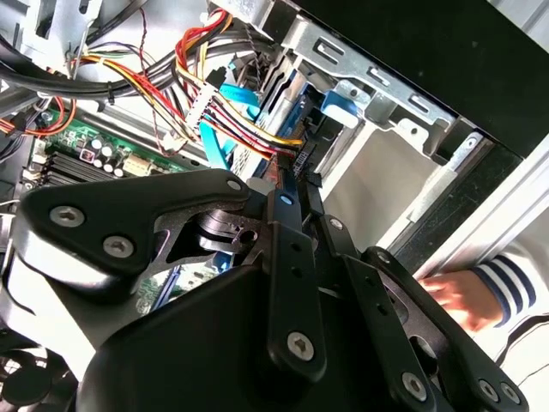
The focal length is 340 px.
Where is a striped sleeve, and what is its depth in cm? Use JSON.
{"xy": [513, 289], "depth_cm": 40.3}
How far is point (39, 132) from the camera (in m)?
0.260
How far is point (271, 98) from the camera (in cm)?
20.3
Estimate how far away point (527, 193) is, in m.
0.379
